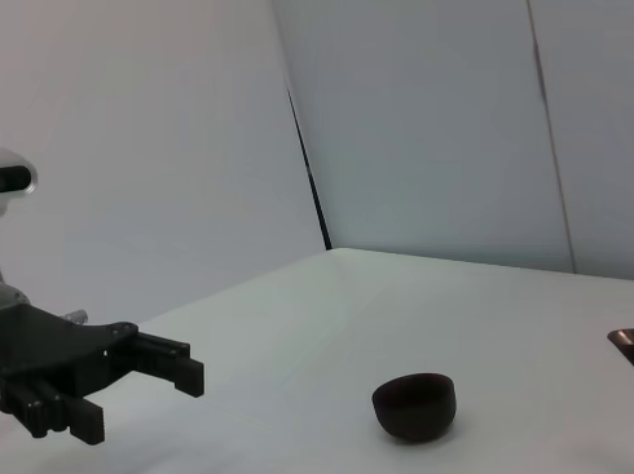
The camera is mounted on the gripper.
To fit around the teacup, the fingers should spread 4.8 centimetres.
